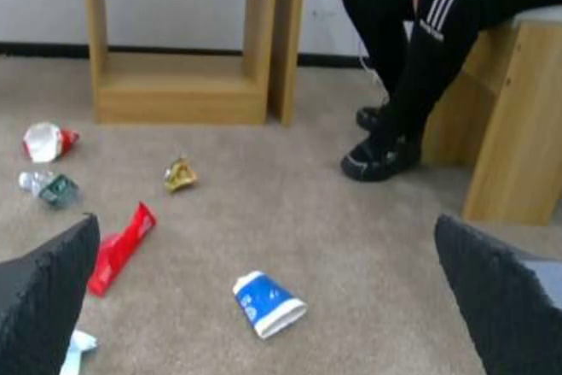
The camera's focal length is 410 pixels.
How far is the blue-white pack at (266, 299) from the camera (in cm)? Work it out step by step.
Real size ≈ 9.1 cm
Opposite edges: (245, 314), (284, 288)
Size in pixels = sqrt((284 - 245)^2 + (314 - 288)^2) = 47 px
Distance = focal length * real size / size in pixels = 410 * 9.1 / 47 = 79.4 cm
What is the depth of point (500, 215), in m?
1.078
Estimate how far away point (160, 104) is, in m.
1.352
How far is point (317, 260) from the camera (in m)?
0.918
